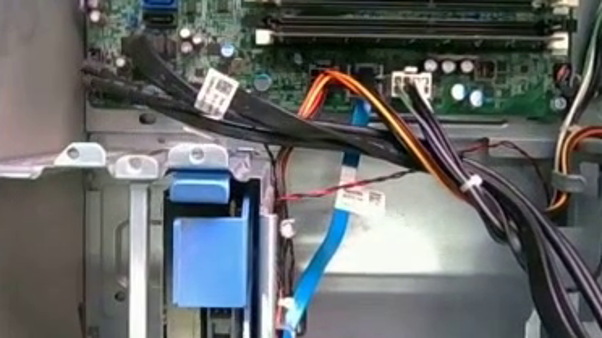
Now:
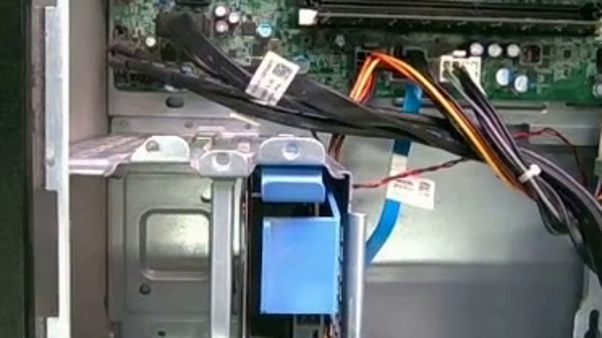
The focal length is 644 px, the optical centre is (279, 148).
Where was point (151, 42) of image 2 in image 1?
[121, 63]
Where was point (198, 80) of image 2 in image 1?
[151, 96]
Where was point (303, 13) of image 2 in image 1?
[259, 34]
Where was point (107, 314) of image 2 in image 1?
[83, 319]
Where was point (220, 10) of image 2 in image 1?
[185, 32]
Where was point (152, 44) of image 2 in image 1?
[122, 64]
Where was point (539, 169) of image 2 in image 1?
[481, 179]
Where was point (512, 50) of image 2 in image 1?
[465, 66]
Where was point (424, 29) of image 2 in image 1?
[380, 47]
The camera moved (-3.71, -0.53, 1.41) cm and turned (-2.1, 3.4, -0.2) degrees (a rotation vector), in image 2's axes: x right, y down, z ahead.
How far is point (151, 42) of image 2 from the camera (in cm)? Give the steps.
In image 1: (121, 63)
Lens distortion: small
Without the rotation = (121, 63) rotated by (2.1, -3.4, 0.2) degrees = (79, 37)
Parallax in x = 79 - 151 = -72 px
Pixels from centre = 79 - 279 = -200 px
Depth = (focal length × move right - pixels from centre × move ahead) / parallax = (644 × (-3.71) - (-200) × 1.41) / (-72) = (-2389.24 - (-282)) / (-72) = -2107.24 / (-72) = 29.3 cm
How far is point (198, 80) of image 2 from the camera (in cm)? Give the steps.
In image 1: (151, 96)
Lens distortion: small
Without the rotation = (151, 96) rotated by (2.1, -3.4, 0.2) degrees = (110, 71)
Parallax in x = 110 - 198 = -88 px
Pixels from centre = 110 - 279 = -169 px
Depth = (focal length × move right - pixels from centre × move ahead) / parallax = (644 × (-3.71) - (-169) × 1.41) / (-88) = (-2389.24 - (-238.29)) / (-88) = -2150.95 / (-88) = 24.4 cm
